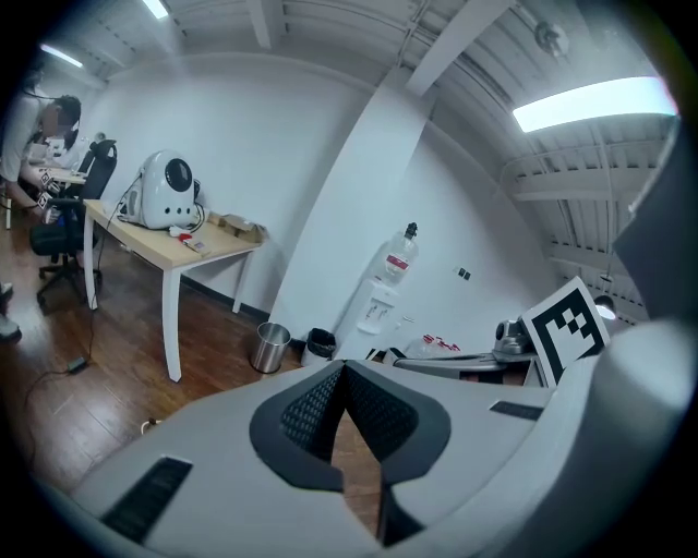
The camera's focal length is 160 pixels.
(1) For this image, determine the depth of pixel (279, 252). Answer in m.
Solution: 1.44 meters
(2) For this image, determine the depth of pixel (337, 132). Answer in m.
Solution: 1.25 meters
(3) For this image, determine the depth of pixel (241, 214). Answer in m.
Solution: 1.31 meters
